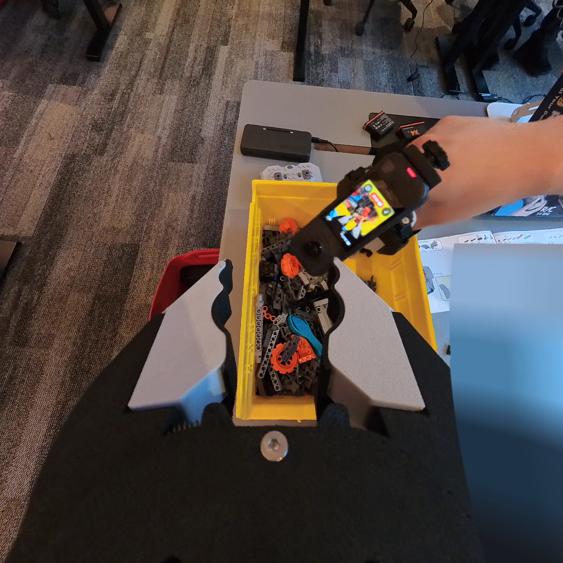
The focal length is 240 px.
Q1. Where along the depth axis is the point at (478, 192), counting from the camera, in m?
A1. It's roughly 0.193 meters from the lens.

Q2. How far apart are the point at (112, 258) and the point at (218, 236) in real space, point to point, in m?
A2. Somewhere around 0.499 meters.

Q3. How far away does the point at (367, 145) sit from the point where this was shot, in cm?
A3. It's about 47.6 centimeters away.

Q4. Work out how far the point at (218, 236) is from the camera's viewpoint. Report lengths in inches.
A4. Roughly 46.3 inches from the viewpoint.

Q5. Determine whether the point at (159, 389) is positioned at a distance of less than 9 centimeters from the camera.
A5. Yep

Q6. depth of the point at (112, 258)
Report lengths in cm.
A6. It's about 111.0 centimeters away.

